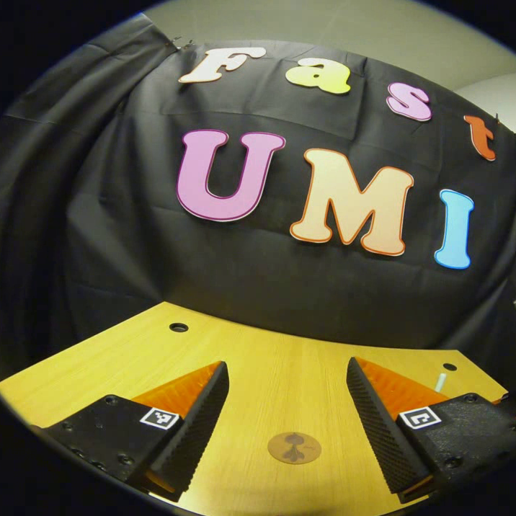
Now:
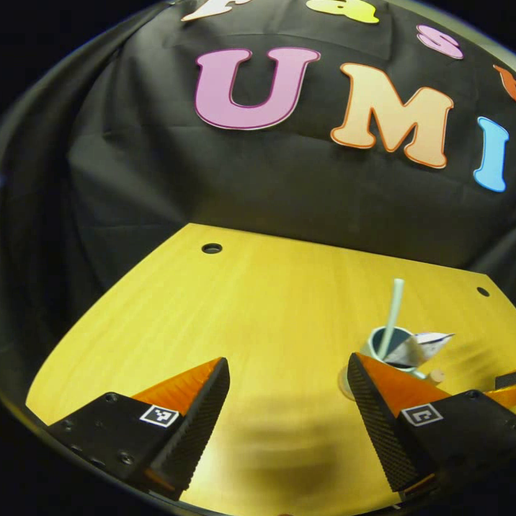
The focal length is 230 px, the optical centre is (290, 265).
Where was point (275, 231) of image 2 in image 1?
[238, 318]
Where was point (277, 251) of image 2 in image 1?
[237, 337]
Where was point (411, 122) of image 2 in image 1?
[368, 209]
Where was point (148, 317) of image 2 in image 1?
[108, 375]
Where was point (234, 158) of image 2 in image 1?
[205, 247]
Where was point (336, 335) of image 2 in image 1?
[274, 417]
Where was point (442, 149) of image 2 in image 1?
[400, 235]
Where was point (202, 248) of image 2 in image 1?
[170, 326]
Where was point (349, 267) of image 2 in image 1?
[304, 355]
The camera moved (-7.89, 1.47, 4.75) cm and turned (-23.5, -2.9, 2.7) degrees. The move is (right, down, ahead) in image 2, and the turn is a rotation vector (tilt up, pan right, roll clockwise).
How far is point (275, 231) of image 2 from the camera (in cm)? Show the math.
Match in image 1: (238, 318)
Lens distortion: too large to triangulate
Depth: about 67.0 cm
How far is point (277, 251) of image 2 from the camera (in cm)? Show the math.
Match in image 1: (237, 337)
Lens distortion: too large to triangulate
Depth: about 61.5 cm
